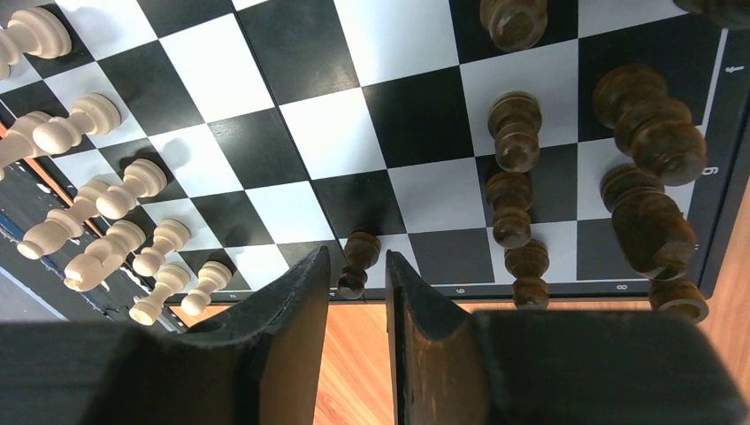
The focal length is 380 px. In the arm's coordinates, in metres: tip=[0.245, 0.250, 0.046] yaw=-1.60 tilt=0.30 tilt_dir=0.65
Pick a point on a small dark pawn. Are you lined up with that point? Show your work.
Small dark pawn: at (363, 243)
Spot straight below the gripper: (361, 239)
Gap right in the image ≈ 0.000 m
Gap up in the image ≈ -0.002 m
Image right, in the arm's axes = (cos(yaw), sin(yaw)) = (cos(-1.60), sin(-1.60)) = (-0.029, -1.000)
Image up, in the arm's axes = (-sin(yaw), cos(yaw)) = (1.000, -0.029)
Move = gap right * image right + gap up * image up = 0.000 * (-0.029, -1.000) + (-0.002) * (1.000, -0.029) = (-0.002, 0.000) m
Goal = tip + move = (0.245, 0.250) + (-0.002, 0.000) = (0.243, 0.250) m
Length of the move = sqrt((-0.002)^2 + 0.000^2) = 0.002 m
Lined up (within 0.02 m)? 0.002 < 0.02, so yes
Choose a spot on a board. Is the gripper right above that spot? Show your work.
Board: at (303, 106)
Spot straight below the gripper: (361, 239)
Gap right in the image ≈ -0.021 m
Gap up in the image ≈ 0.053 m
Image right, in the arm's axes = (cos(yaw), sin(yaw)) = (cos(-1.60), sin(-1.60)) = (-0.029, -1.000)
Image up, in the arm's axes = (-sin(yaw), cos(yaw)) = (1.000, -0.029)
Move = gap right * image right + gap up * image up = -0.021 * (-0.029, -1.000) + 0.053 * (1.000, -0.029) = (0.054, 0.019) m
Goal = tip + move = (0.245, 0.250) + (0.054, 0.019) = (0.299, 0.269) m
Length of the move = sqrt(0.054^2 + 0.019^2) = 0.057 m
Lined up (within 0.02 m)? 0.057 >= 0.02, so no
